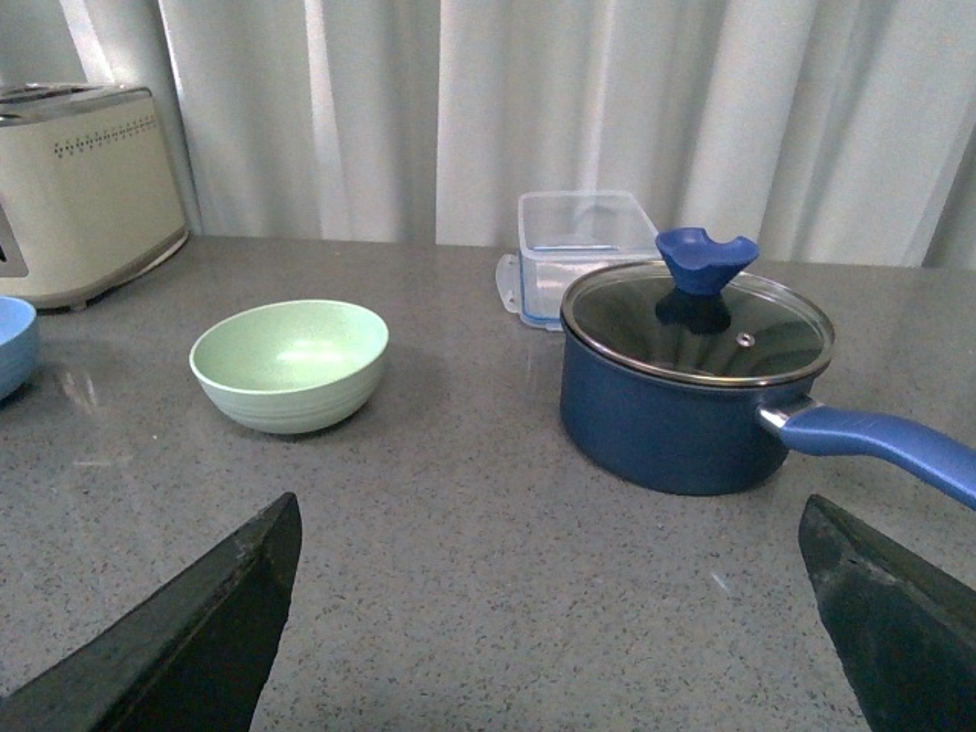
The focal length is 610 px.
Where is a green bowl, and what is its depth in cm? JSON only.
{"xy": [285, 366], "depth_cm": 48.2}
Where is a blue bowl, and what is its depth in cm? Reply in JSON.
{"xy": [19, 316], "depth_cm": 47.2}
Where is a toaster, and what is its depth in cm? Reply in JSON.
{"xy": [93, 214], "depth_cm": 59.7}
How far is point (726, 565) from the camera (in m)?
0.331
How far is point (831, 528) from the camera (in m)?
0.092
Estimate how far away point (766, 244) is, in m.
0.756
